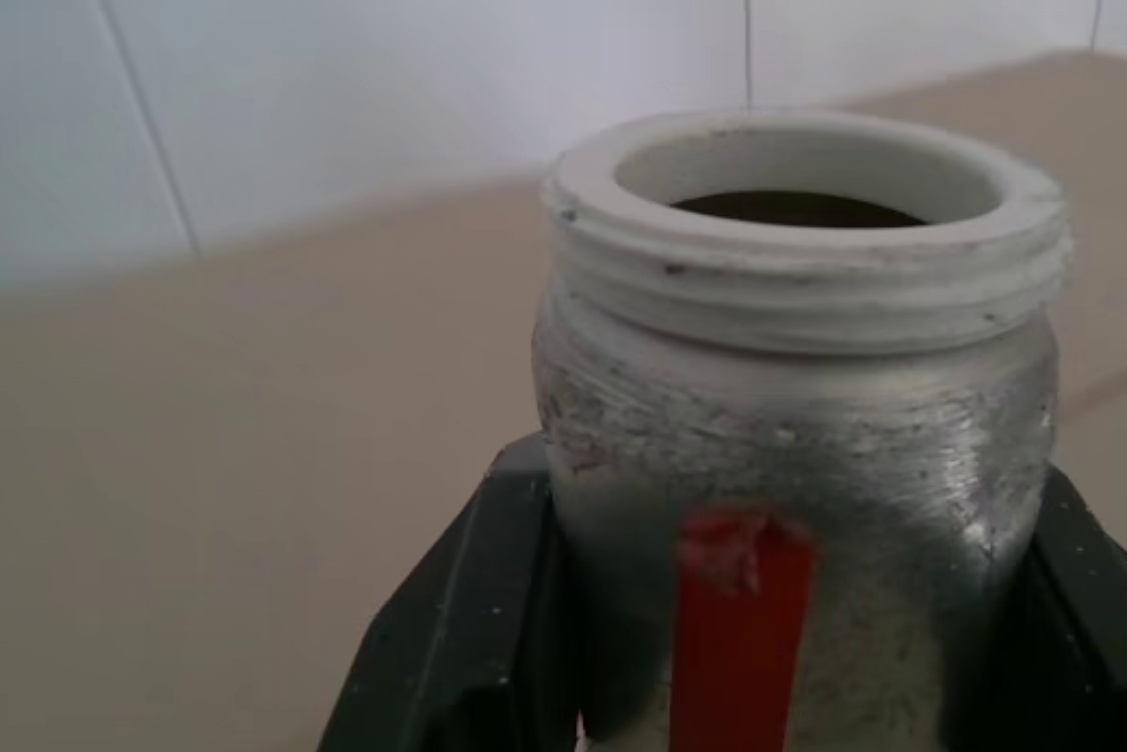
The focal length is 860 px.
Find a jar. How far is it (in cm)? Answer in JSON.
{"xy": [792, 332], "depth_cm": 5.4}
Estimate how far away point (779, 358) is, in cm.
5.5
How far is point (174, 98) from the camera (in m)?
0.466
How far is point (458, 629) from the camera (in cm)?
6.2
